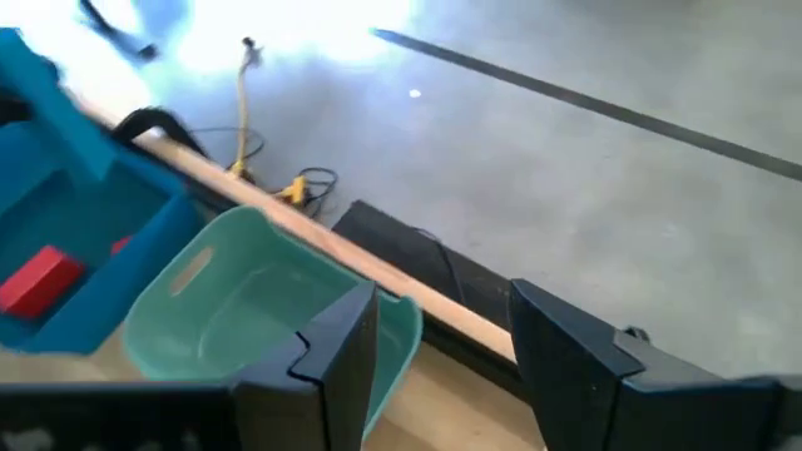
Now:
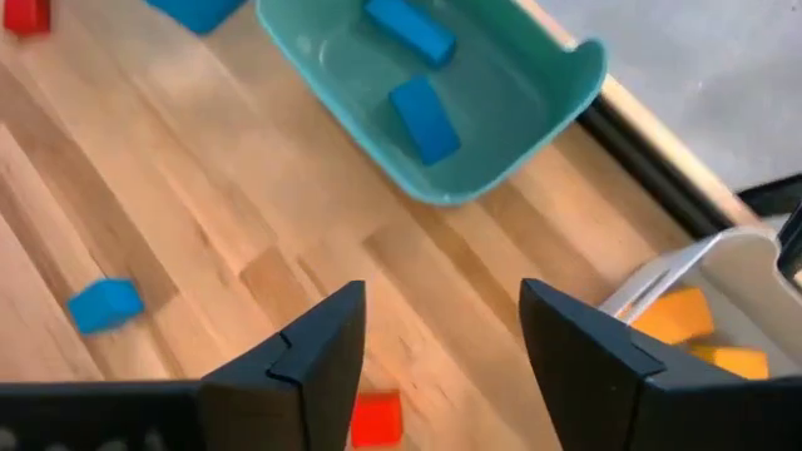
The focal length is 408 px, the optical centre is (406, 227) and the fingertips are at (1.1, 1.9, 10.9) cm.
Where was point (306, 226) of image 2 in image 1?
out of view
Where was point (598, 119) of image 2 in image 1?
[434, 337]
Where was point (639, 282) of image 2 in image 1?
out of view
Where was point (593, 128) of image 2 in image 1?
[436, 344]
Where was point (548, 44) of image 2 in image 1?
[384, 299]
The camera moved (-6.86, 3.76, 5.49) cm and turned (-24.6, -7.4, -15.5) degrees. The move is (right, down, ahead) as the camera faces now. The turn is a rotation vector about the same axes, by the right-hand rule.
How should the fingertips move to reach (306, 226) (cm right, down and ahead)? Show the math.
Match in image 1: out of view, so can't triangulate
Depth by eye ~ 32.2 cm
Right of the camera = (x - centre x) * depth / focal length = (306 - 406) * 32.2 / 408 = -7.9 cm
Down from the camera = (y - centre y) * depth / focal length = (226 - 227) * 32.2 / 408 = -0.1 cm
Offset = (right, down, depth) - fingertips = (-7.9, -0.1, 32.2) - (1.1, 1.9, 10.9) = (-9.0, -2.0, 21.3) cm
Between the fingers? no
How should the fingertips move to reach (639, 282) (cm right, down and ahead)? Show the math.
Match in image 1: out of view, so can't triangulate
Depth by eye ~ 25.9 cm
Right of the camera = (x - centre x) * depth / focal length = (639 - 406) * 25.9 / 408 = 14.8 cm
Down from the camera = (y - centre y) * depth / focal length = (282 - 227) * 25.9 / 408 = 3.5 cm
Offset = (right, down, depth) - fingertips = (14.8, 3.5, 25.9) - (1.1, 1.9, 10.9) = (13.7, 1.6, 15.0) cm
Between the fingers? no
